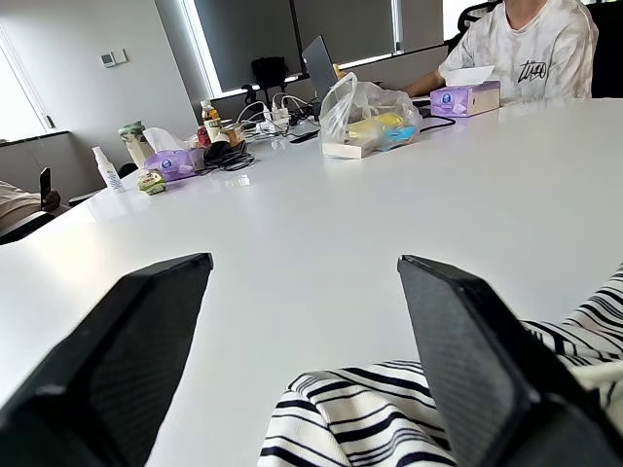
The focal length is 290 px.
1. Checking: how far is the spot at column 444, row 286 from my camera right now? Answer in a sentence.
That's 6.9 centimeters.
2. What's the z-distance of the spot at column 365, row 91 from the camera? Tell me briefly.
About 61.0 centimeters.
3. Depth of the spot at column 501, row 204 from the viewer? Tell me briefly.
Approximately 29.6 centimeters.
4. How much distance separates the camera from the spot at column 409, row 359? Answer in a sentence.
Its depth is about 16.7 centimeters.
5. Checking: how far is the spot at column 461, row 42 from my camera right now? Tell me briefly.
Close to 95.4 centimeters.
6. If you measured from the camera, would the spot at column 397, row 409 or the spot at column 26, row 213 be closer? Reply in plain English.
The spot at column 397, row 409, by the look of it.
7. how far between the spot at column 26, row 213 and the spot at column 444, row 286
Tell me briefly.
Roughly 143.5 centimeters.
